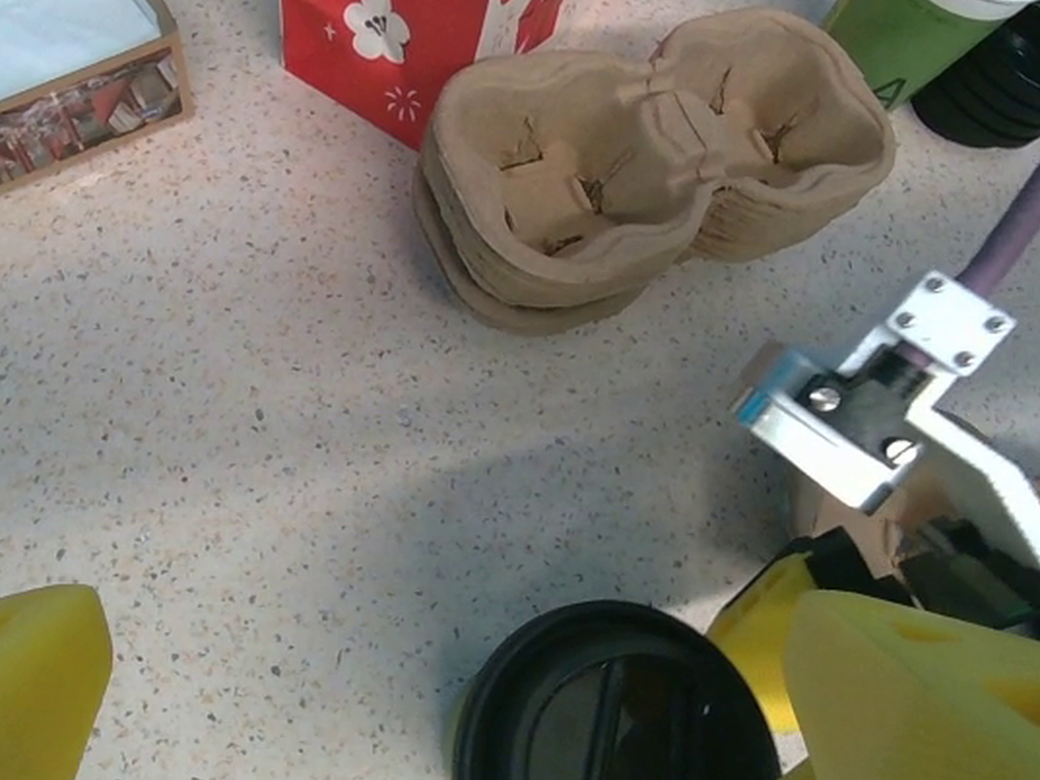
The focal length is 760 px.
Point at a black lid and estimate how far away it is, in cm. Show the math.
Pixel: (610, 711)
Endpoints: (462, 709), (757, 709)
Span in pixels = 757 - 462 = 295 px
Real span ≈ 8.1 cm
Distance from the camera = focal length * real span / span in pixels = 760 * 8.1 / 295 = 20.9 cm
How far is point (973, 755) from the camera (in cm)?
6.1
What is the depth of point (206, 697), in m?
0.285
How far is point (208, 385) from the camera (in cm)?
33.4
